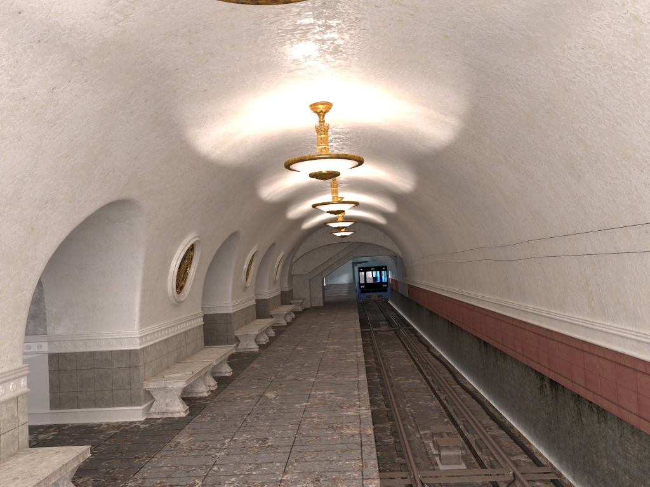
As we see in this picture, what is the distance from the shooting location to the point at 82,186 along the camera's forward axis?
208 inches

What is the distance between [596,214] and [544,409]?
399cm

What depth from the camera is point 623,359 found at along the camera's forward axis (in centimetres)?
551

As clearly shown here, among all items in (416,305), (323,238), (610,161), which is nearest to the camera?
(610,161)

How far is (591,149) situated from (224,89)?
139 inches

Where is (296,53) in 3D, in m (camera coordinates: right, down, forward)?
(-0.27, -1.81, 5.35)

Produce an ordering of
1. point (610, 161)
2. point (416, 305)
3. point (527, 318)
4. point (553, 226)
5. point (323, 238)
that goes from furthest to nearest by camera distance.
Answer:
point (323, 238) > point (416, 305) > point (527, 318) > point (553, 226) > point (610, 161)

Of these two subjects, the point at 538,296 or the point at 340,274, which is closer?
the point at 538,296

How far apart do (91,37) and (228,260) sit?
393 inches

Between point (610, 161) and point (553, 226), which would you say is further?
point (553, 226)

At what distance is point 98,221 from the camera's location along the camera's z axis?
7.14 meters

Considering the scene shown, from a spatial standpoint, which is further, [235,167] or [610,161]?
[235,167]

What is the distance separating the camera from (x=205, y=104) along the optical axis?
232 inches

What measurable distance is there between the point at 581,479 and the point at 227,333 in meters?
8.78

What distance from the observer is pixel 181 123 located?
5.99 metres

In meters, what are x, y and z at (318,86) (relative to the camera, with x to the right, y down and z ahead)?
(-0.07, -1.78, 6.38)

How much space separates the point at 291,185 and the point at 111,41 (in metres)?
8.52

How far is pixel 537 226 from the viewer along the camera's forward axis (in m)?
7.03

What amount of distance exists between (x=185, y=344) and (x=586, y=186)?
7084 mm

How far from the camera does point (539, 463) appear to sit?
7915mm

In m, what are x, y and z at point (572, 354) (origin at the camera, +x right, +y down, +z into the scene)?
(2.99, 1.35, 6.80)

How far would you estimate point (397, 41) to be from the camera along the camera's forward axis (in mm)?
4971

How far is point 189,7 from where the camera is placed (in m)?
4.05
